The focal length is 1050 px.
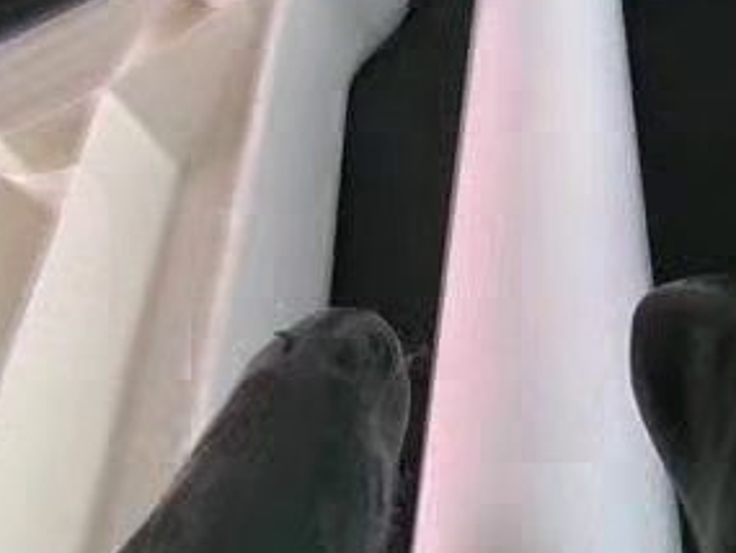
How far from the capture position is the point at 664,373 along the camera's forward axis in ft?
0.295

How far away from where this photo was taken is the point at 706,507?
7.9 cm

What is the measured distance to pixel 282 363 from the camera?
8.4cm

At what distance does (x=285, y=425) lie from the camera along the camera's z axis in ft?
0.245

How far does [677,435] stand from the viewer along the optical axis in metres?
0.088

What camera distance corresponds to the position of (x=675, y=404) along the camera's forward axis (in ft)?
0.289
